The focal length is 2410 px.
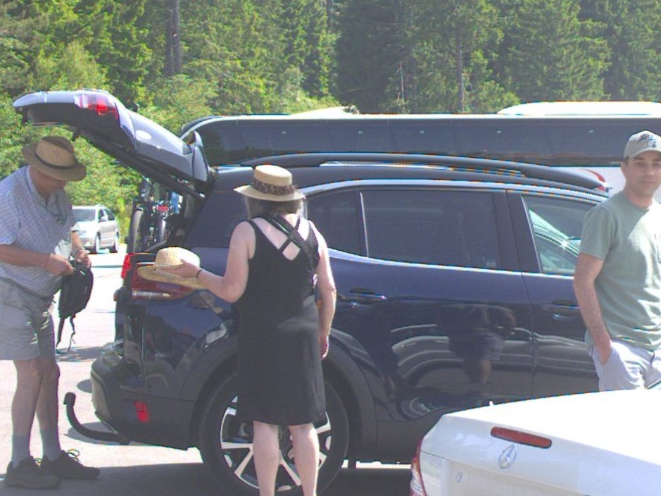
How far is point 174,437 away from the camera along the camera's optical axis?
37.2 feet

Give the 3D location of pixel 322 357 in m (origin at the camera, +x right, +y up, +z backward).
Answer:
(-0.04, -0.48, -10.58)

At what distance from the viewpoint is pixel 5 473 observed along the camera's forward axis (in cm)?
1279

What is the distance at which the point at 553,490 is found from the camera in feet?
18.9

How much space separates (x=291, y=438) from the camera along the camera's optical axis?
1061 cm

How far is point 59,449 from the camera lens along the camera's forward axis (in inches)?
480

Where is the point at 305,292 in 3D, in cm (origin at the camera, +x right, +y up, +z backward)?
(-11, -19, -1055)

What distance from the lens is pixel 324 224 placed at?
35.0ft

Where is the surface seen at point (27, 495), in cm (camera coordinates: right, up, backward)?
(-148, -120, -1183)

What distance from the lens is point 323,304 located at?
10.6m

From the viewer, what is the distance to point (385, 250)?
452 inches

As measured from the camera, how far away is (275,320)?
1056cm
